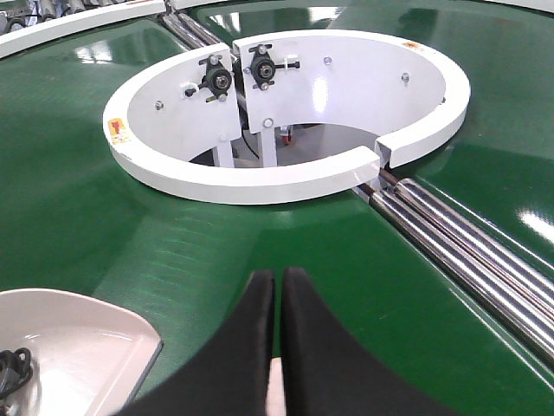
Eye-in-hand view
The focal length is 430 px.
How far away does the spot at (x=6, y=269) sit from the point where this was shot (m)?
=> 0.513 m
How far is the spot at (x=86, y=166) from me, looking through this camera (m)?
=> 0.679 m
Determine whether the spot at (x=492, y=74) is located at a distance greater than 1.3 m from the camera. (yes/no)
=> No
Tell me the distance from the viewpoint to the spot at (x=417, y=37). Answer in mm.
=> 1059 mm
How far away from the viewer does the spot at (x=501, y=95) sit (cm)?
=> 78.5 cm
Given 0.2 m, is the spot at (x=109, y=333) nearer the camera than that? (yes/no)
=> No
